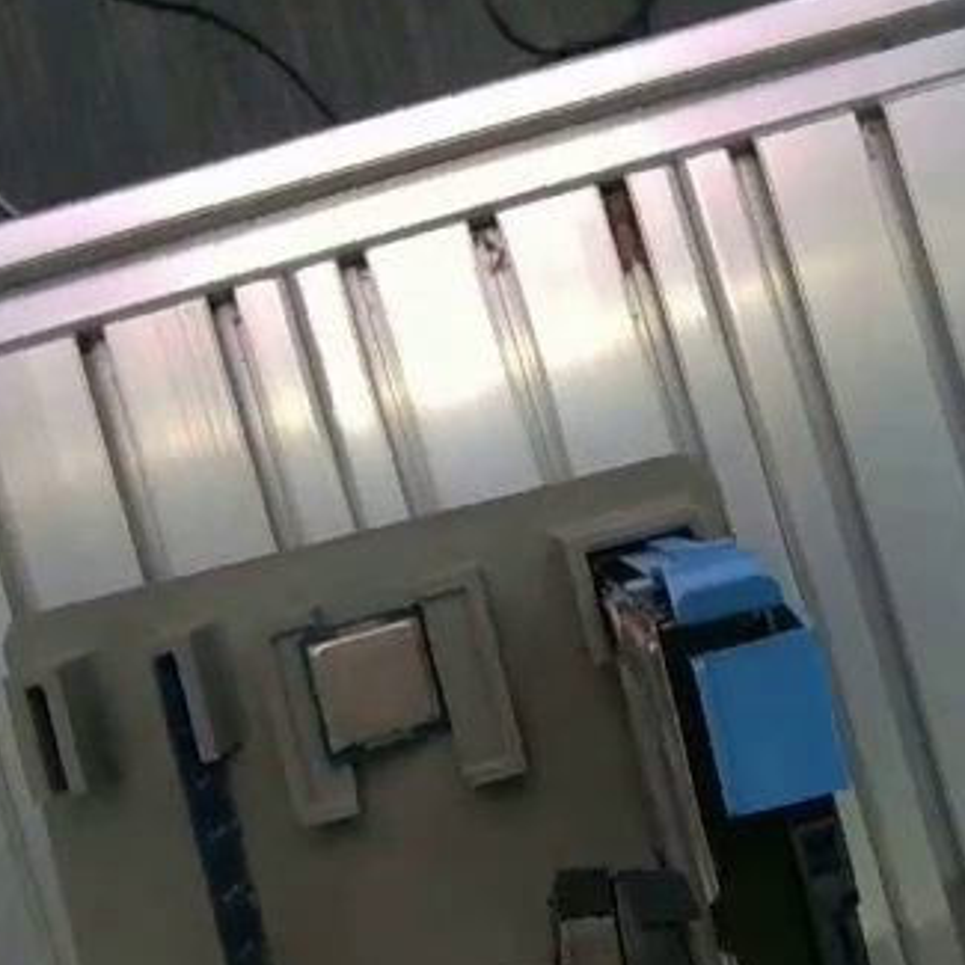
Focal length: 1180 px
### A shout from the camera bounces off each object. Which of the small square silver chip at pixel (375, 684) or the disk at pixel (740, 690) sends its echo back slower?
the small square silver chip

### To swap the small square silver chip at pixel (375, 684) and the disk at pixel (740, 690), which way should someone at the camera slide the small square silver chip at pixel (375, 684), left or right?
right

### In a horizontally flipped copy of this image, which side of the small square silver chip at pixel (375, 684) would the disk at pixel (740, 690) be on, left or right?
left

